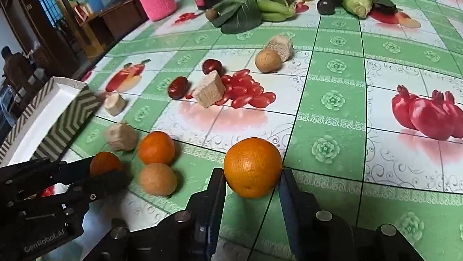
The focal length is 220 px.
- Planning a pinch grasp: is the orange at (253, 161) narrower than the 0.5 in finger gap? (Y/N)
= N
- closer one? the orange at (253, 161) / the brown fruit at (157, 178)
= orange
